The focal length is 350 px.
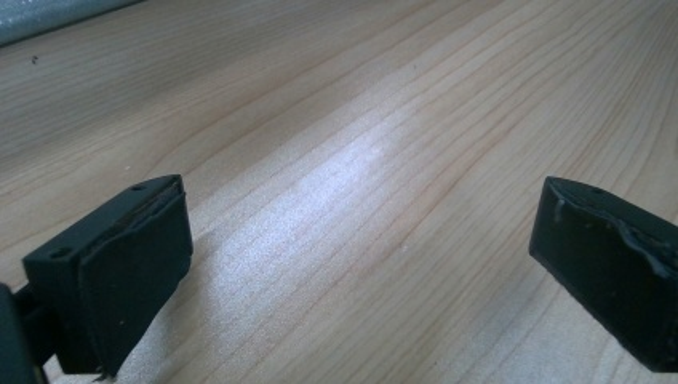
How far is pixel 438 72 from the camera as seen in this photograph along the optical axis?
15.7 centimetres

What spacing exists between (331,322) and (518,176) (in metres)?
0.09

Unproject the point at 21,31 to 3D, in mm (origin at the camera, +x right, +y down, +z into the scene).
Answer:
(-120, -61, 131)

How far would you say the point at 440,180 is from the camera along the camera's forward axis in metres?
0.13

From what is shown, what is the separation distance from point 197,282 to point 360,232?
0.05 metres

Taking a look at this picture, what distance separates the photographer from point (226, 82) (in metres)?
0.14

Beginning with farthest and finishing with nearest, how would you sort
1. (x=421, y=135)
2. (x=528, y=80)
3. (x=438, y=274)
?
1. (x=528, y=80)
2. (x=421, y=135)
3. (x=438, y=274)

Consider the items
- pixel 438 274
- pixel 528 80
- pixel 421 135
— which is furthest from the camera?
pixel 528 80

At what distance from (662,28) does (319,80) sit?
21.2 cm

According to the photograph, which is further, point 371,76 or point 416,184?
point 371,76

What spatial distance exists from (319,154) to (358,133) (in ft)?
0.06

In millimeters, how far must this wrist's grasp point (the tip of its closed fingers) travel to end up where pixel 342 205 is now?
12

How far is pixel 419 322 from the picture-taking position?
106mm

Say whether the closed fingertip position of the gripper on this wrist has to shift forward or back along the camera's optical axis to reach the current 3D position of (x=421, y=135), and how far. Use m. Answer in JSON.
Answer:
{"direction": "forward", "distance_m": 0.028}

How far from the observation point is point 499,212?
0.420 ft

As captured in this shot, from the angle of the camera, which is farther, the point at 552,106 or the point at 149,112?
the point at 552,106

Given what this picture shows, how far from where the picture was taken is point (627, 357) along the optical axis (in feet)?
0.36

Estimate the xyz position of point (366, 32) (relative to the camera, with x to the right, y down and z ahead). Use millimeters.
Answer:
(13, -75, 163)

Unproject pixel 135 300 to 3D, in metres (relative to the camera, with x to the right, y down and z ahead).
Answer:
(-0.037, 0.020, 0.063)

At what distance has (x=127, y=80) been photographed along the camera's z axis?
13.1 cm

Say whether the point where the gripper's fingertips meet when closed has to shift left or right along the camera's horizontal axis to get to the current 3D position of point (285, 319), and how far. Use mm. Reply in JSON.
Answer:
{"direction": "left", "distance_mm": 25}

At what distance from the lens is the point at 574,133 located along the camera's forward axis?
153mm

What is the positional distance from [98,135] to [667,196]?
8.74 inches

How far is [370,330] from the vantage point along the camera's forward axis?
10.3cm

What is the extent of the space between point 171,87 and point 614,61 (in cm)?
21.7

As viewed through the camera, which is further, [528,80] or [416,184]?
[528,80]

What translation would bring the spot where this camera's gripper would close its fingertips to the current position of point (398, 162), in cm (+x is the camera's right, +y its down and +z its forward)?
(1.3, -1.3, 2.0)
